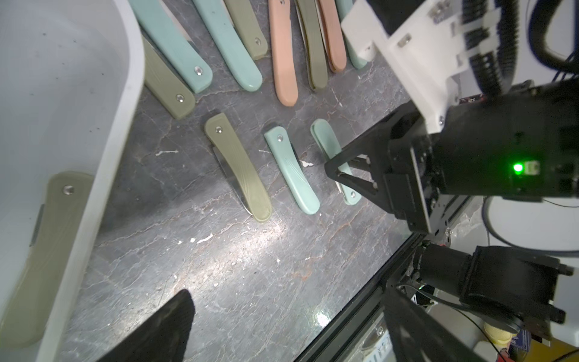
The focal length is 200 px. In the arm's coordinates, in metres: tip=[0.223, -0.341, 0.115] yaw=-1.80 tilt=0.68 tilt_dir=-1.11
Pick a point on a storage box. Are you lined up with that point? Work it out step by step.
Storage box: pixel (125, 94)
Going straight down, the gripper lands at: (225, 236)
Gap right in the picture ≈ -0.061 m
Gap up in the picture ≈ 0.089 m
Picture right, in the arm's axes = (cos(yaw), sin(yaw)) = (cos(-1.80), sin(-1.80)) = (-0.227, -0.974)
Picture up, in the arm's axes = (-sin(yaw), cos(yaw)) = (0.974, -0.227)
Move = gap right × picture right + gap up × picture up = -0.061 × (-0.227, -0.974) + 0.089 × (0.974, -0.227) = (0.101, 0.039) m
Target = tip + move = (0.223, -0.341) + (0.101, 0.039) = (0.324, -0.302) m
Length of the move = √(0.101² + 0.039²) = 0.108 m
Lined up (within 0.02 m)? 0.108 ≥ 0.02, so no
